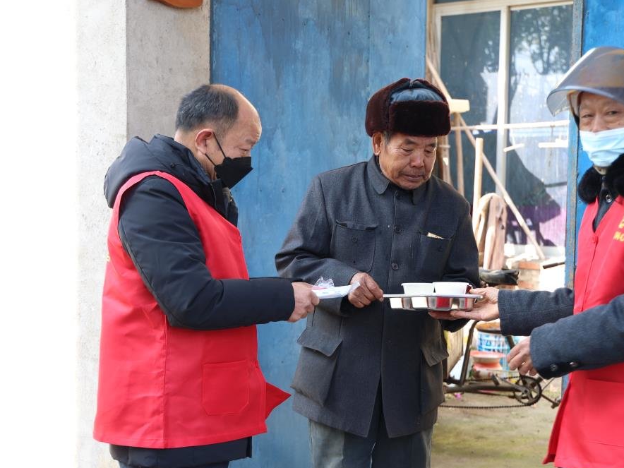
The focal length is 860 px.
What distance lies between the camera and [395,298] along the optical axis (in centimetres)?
281

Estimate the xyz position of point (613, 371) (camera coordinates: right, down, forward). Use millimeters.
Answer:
(754, 344, 2120)

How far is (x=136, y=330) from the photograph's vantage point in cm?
254

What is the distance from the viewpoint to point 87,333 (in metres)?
3.90

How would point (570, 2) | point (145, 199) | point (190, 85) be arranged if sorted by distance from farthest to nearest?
point (570, 2) → point (190, 85) → point (145, 199)

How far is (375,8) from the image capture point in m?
5.25

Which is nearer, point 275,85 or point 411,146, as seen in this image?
point 411,146

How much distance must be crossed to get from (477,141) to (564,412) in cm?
828

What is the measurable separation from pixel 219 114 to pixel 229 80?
1626mm

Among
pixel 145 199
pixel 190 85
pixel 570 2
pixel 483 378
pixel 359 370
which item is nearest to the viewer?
pixel 145 199

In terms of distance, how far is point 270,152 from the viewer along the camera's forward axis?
15.0 ft

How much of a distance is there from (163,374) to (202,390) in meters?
0.13

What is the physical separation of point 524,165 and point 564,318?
8.49 meters

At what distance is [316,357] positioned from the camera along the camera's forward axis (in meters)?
3.09

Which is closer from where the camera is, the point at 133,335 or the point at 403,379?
the point at 133,335

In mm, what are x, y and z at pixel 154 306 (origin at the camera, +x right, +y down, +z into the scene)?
(-454, 210, 2508)

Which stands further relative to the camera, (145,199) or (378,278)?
(378,278)

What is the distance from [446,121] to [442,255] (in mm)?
485

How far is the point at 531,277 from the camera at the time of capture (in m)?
9.57

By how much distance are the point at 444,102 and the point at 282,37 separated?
5.92 feet

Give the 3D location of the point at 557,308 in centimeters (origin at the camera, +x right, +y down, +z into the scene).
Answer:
(73, 22, 255)

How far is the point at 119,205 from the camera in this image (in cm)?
253

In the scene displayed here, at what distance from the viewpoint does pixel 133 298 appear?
99.1 inches
